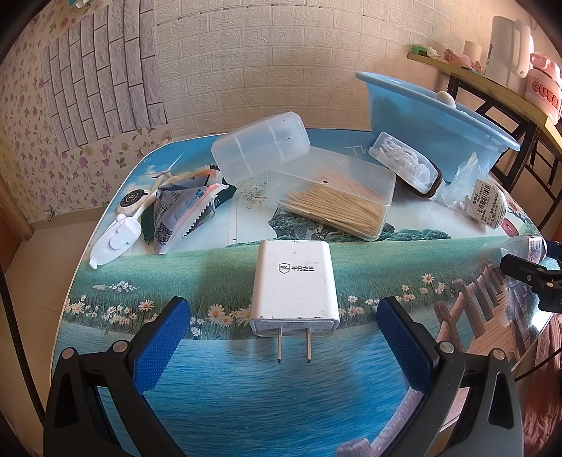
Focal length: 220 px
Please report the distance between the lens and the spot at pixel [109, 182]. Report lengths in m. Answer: 0.820 m
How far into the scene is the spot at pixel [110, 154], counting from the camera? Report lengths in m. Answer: 0.718 m
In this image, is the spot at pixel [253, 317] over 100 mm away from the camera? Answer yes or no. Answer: no
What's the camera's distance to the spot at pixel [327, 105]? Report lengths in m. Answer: 0.693 m
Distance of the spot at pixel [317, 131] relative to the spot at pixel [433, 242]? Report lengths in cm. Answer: 22.4 cm
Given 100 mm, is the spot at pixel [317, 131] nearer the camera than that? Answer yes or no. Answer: no
